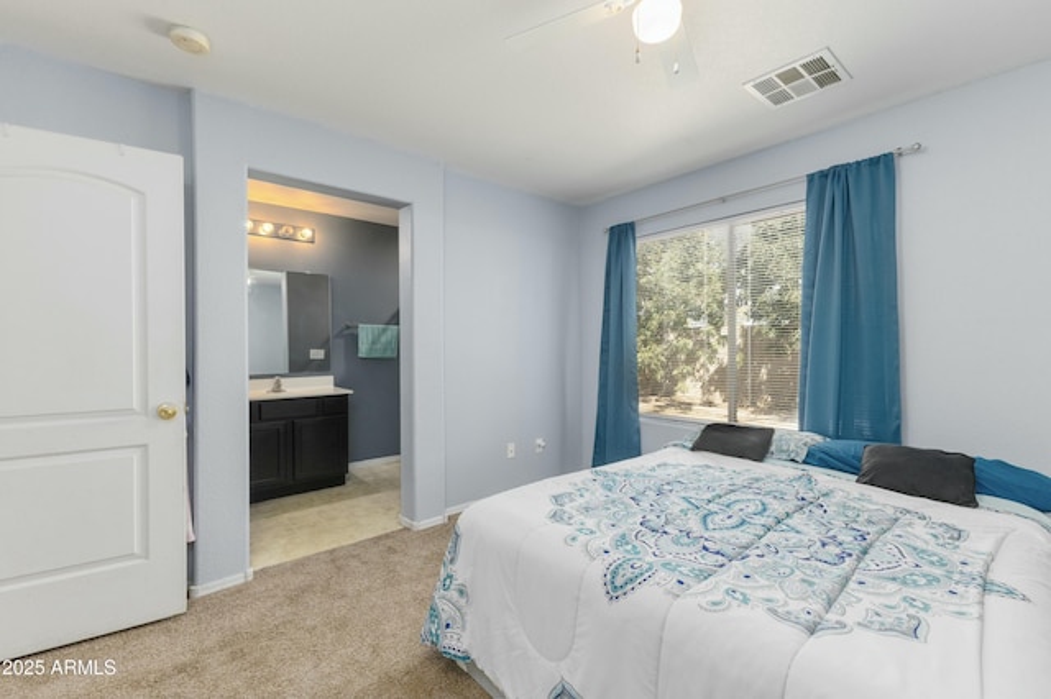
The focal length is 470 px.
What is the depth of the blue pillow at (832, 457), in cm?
243.6
